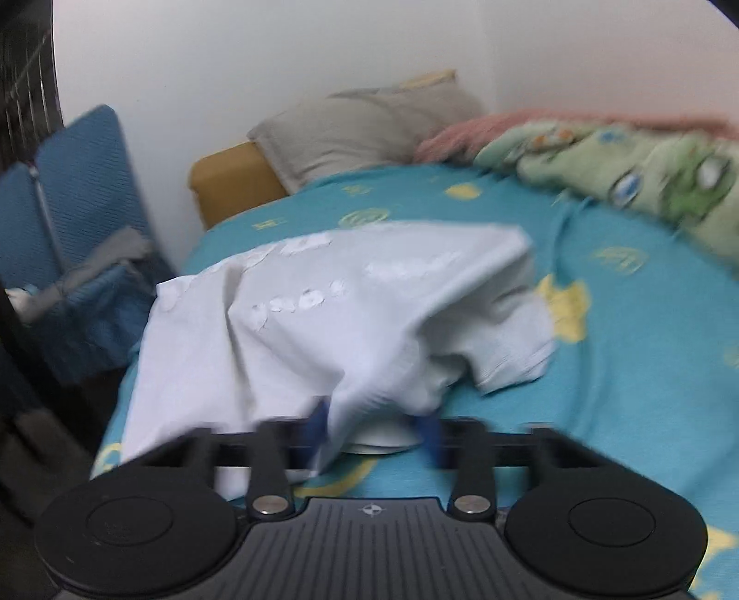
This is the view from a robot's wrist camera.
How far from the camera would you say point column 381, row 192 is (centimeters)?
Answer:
61.6 centimeters.
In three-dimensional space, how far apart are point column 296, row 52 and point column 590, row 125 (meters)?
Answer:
0.847 meters.
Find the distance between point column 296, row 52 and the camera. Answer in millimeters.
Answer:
788 millimeters.
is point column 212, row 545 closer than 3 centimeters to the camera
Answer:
No.
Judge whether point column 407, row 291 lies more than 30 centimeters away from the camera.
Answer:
No.
